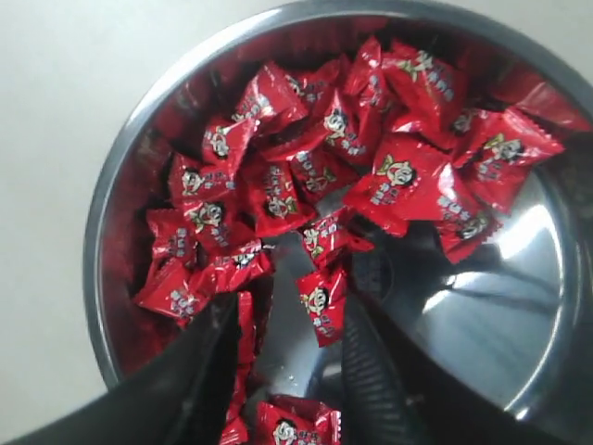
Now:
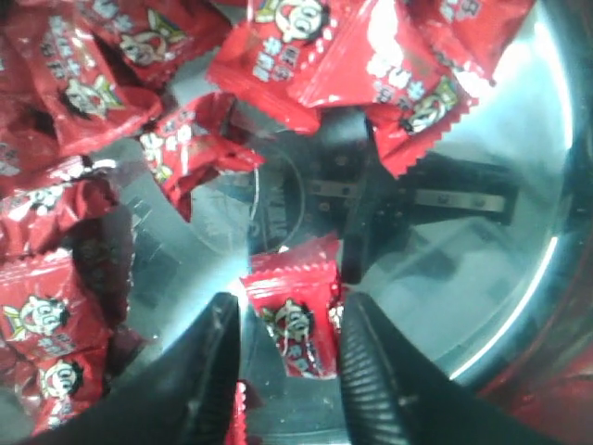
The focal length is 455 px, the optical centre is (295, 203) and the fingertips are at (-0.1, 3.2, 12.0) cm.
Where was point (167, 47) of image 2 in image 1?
[327, 184]
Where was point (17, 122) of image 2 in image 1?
[235, 216]
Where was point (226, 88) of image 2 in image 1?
[353, 207]
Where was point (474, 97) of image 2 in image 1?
[500, 223]
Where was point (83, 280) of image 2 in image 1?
[252, 315]
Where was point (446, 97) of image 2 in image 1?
[482, 221]
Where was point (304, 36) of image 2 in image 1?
[402, 183]
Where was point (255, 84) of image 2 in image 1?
[371, 206]
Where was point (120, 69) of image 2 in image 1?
[300, 194]
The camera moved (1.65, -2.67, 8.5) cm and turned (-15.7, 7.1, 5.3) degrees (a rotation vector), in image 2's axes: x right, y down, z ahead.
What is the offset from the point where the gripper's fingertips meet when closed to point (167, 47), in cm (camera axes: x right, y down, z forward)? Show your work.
Match in image 1: (327, 184)
Lens distortion: small
Corrected for the turn = (327, 184) rotated by (15.7, -7.1, -5.3) degrees = (262, 54)
Parallax in x = 262 - 167 = 95 px
Pixels from centre = 262 - 295 = -33 px
Depth = (focal length · move right - pixels from centre · move ahead) / parallax = (455 · 1.65 - (-33) · 8.5) / 95 = (750.75 - (-280.5)) / 95 = 1031.25 / 95 = 10.9 cm
Right of the camera = (x - centre x) · depth / focal length = (167 - 295) · 10.9 / 455 = -3.1 cm
Down from the camera = (y - centre y) · depth / focal length = (47 - 203) · 10.9 / 455 = -3.7 cm
Offset = (right, down, depth) - fingertips = (-3.1, -3.7, 10.9) - (-0.1, 3.2, 12.0) = (-3.0, -6.9, -1.1) cm
Between the fingers? no
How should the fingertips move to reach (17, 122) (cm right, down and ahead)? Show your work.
Match in image 1: (235, 216)
Lens distortion: small
Corrected for the turn = (235, 216) rotated by (15.7, -7.1, -5.3) degrees = (169, 96)
Parallax in x = 169 - 17 = 152 px
Pixels from centre = 169 - 295 = -126 px
Depth = (focal length · move right - pixels from centre · move ahead) / parallax = (455 · 1.65 - (-126) · 8.5) / 152 = (750.75 - (-1071)) / 152 = 1821.75 / 152 = 12.0 cm
Right of the camera = (x - centre x) · depth / focal length = (17 - 295) · 12.0 / 455 = -7.3 cm
Down from the camera = (y - centre y) · depth / focal length = (122 - 203) · 12.0 / 455 = -2.1 cm
Offset = (right, down, depth) - fingertips = (-7.3, -2.1, 12.0) - (-0.1, 3.2, 12.0) = (-7.2, -5.3, 0.0) cm
Between the fingers? no
